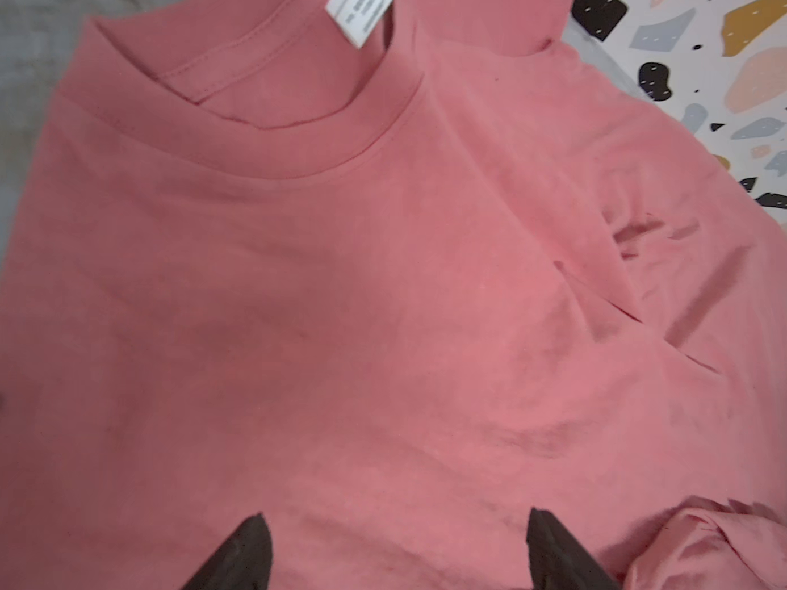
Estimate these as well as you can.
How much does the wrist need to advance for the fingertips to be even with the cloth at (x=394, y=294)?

roughly 107 mm

